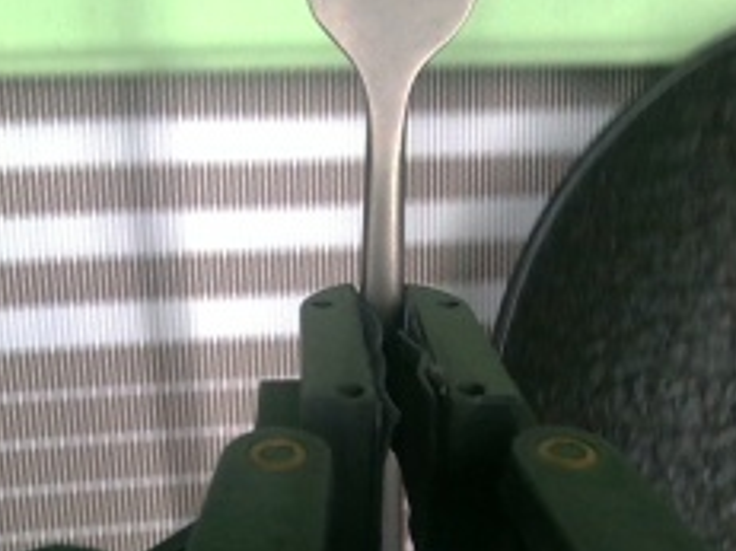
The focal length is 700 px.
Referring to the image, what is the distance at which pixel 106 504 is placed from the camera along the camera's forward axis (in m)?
0.179

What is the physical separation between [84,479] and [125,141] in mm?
89

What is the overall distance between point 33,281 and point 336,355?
4.56 inches

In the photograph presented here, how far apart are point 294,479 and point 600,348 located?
139 mm

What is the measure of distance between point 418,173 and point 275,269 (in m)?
0.046

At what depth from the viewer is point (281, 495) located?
6.4 centimetres

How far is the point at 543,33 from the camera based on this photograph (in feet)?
0.607

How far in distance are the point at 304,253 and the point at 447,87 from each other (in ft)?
0.187

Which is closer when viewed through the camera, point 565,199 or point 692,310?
point 565,199

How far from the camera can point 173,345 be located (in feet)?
0.582

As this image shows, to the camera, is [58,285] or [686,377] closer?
[58,285]

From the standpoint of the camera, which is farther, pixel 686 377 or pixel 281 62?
pixel 686 377

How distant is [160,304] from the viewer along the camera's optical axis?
17.6 centimetres

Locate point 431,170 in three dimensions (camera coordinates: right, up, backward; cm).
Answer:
(1.6, 2.8, -18.6)

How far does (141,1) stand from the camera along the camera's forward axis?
0.164m

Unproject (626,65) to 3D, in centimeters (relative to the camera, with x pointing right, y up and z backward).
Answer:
(6.9, 5.6, -19.3)

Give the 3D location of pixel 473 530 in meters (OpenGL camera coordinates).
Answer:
(0.012, -0.029, -0.079)

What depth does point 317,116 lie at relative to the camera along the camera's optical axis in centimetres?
17.8

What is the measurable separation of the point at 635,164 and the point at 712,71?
2.7 centimetres

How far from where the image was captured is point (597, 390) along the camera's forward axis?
18.9 cm

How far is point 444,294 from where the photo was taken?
10.8cm
